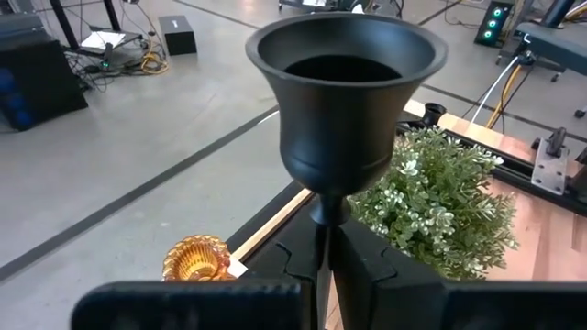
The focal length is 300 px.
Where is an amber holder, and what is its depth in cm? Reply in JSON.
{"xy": [198, 258], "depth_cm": 17.5}
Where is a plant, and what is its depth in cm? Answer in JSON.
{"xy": [445, 211], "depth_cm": 25.8}
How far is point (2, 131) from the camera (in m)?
1.875
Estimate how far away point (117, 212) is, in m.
1.480
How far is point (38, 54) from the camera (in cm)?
176.8
